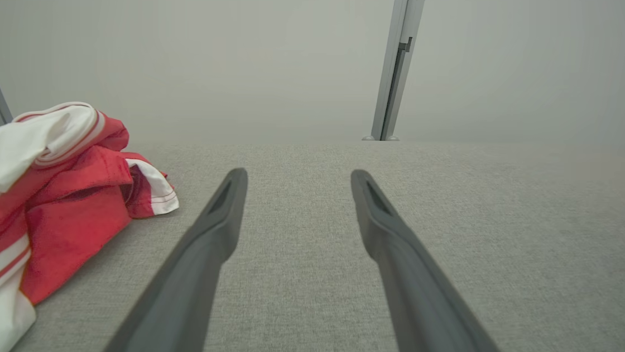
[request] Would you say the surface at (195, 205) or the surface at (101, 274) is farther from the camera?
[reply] The surface at (195, 205)
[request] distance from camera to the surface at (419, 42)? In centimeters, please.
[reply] Approx. 63.7 cm
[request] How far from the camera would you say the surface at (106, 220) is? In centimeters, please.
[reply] Approx. 22.0 cm
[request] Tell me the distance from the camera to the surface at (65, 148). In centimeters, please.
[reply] Approx. 19.8 cm
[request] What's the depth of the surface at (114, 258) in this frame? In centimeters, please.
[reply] Approx. 22.9 cm
